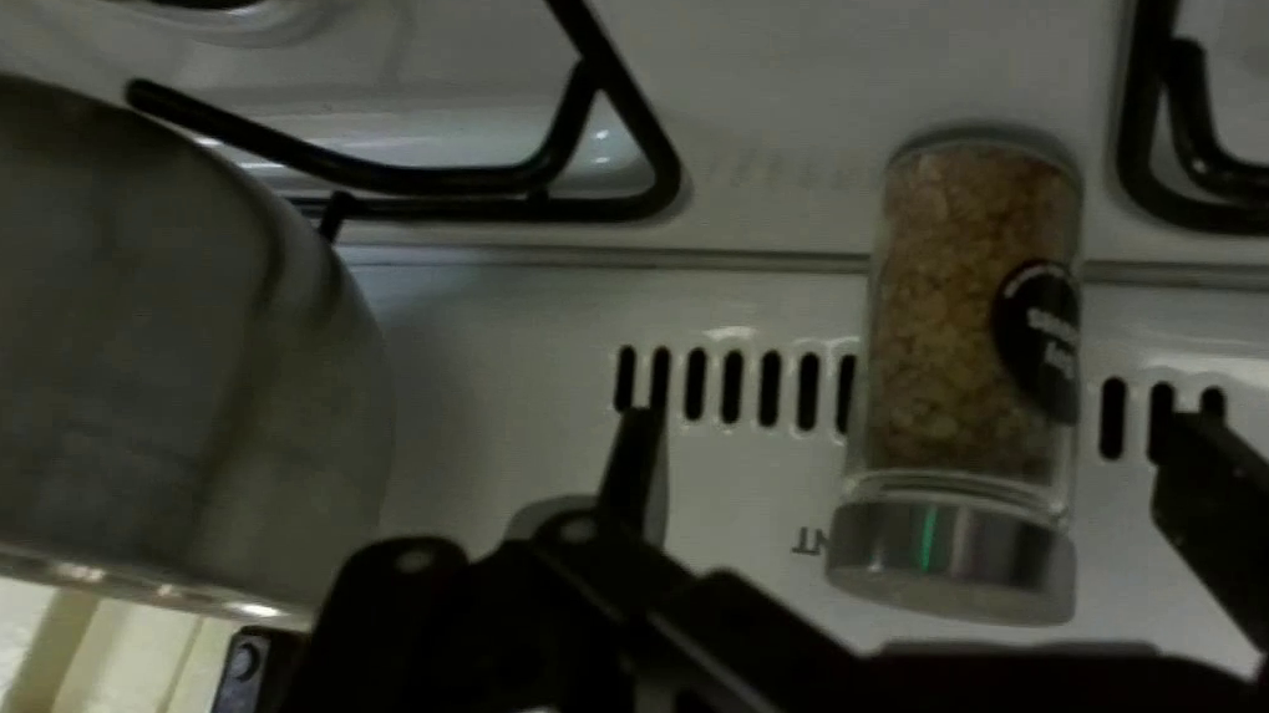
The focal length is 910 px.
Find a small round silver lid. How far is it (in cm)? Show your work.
Pixel: (943, 559)
Endpoints: (828, 539), (1074, 580)
Span in pixels = √((1074 − 828)² + (580 − 539)²) = 249 px
Actual span ≈ 4.8 cm
Depth = focal length × actual span ÷ span in pixels = 910 × 4.8 ÷ 249 = 17.5 cm
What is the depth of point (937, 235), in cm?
18.5
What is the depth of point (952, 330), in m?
0.180
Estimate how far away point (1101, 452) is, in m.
0.219
